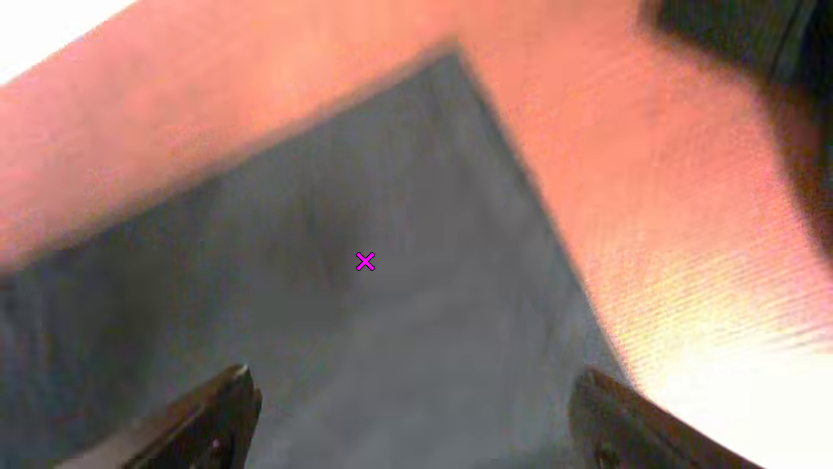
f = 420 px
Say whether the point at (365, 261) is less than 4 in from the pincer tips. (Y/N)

N

